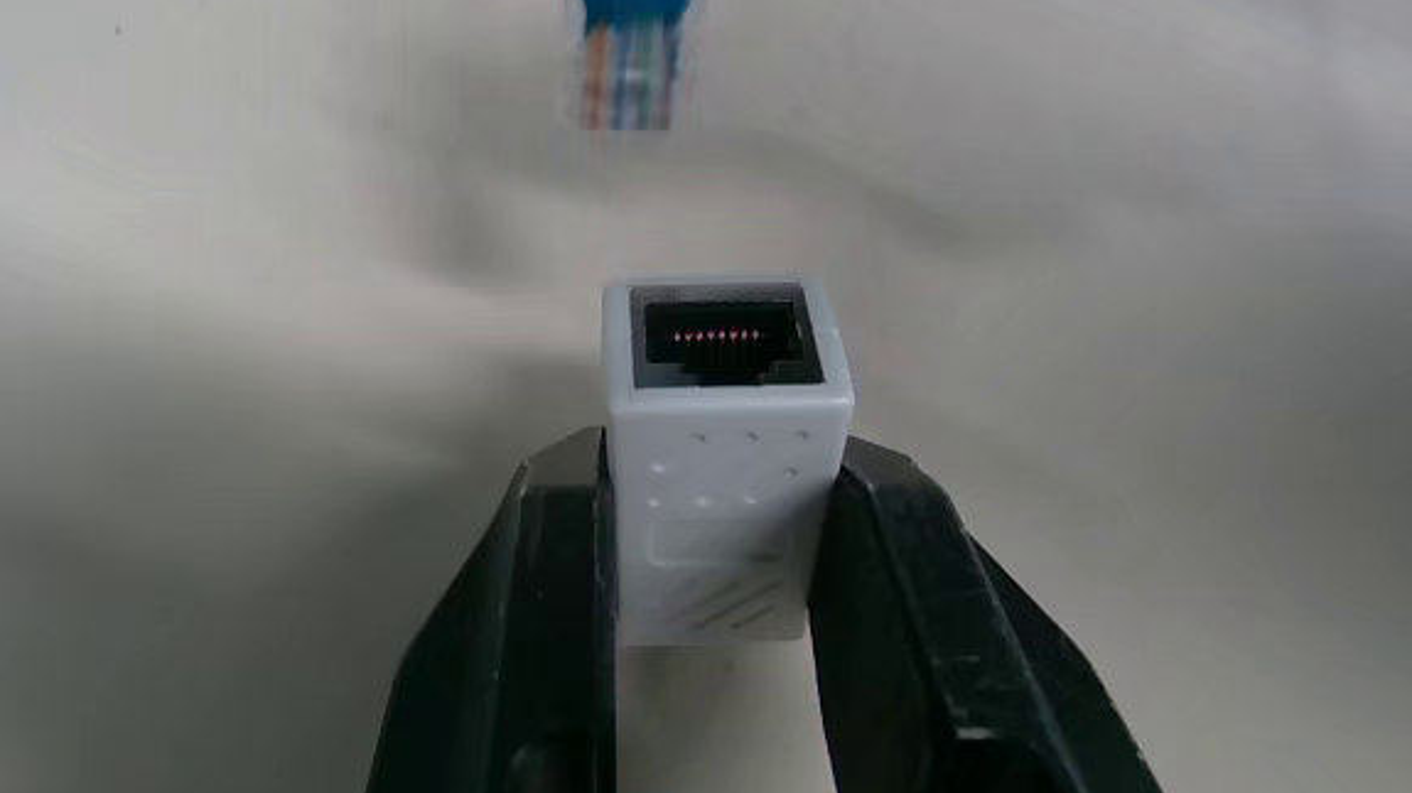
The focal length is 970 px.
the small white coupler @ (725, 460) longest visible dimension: 3.6 cm
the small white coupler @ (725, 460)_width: 2.0 cm
